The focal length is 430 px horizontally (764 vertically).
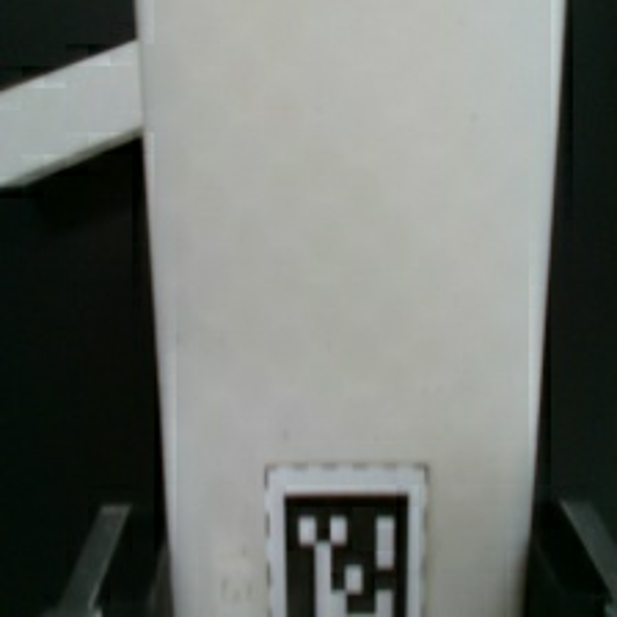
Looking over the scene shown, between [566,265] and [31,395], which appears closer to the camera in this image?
[31,395]

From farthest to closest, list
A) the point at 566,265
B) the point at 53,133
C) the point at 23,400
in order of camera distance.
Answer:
the point at 566,265 > the point at 23,400 > the point at 53,133

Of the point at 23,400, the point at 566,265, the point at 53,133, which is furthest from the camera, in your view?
the point at 566,265

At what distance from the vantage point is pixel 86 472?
0.769 feet

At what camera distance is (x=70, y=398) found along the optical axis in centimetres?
22.9

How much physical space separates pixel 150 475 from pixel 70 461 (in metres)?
0.04

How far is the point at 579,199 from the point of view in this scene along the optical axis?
259 millimetres

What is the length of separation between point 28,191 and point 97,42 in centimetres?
5.4

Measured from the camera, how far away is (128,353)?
0.23 metres

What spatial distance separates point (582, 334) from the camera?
268 millimetres

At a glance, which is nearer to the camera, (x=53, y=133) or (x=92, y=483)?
(x=53, y=133)

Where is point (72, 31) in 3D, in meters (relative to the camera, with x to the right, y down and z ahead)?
(-0.117, -0.074, 0.212)

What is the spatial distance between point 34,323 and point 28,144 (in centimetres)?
5.9

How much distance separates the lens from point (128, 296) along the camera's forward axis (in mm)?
228

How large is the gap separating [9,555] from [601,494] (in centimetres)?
35.2

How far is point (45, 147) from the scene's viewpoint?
7.54 inches

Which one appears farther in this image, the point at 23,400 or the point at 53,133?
the point at 23,400

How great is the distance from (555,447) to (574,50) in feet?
0.44

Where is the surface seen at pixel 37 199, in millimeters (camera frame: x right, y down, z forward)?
(-137, -29, 218)

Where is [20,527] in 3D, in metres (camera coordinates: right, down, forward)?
(-0.156, 0.067, 0.232)

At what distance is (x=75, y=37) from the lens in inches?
8.38

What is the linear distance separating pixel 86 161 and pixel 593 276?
29.0 centimetres

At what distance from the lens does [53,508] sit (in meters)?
0.23
